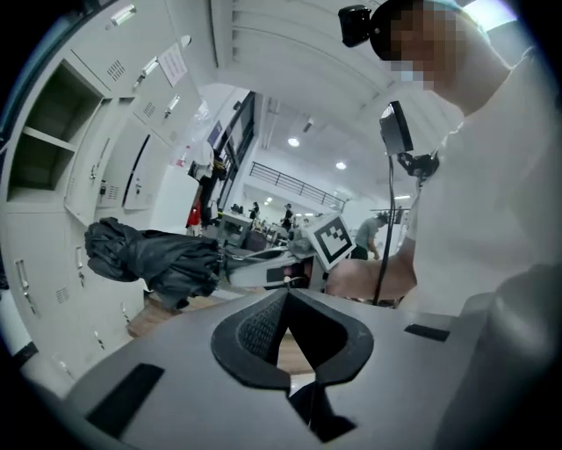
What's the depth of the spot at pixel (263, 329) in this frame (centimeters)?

approximately 7.2 centimeters

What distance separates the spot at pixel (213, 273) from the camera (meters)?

approximately 0.149 meters

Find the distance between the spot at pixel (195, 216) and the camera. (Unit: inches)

approximately 53.7 inches

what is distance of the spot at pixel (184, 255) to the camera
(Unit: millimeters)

approximately 134 millimeters

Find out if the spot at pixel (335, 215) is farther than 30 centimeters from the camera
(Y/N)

N

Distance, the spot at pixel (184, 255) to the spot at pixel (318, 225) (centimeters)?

approximately 17.3 centimeters

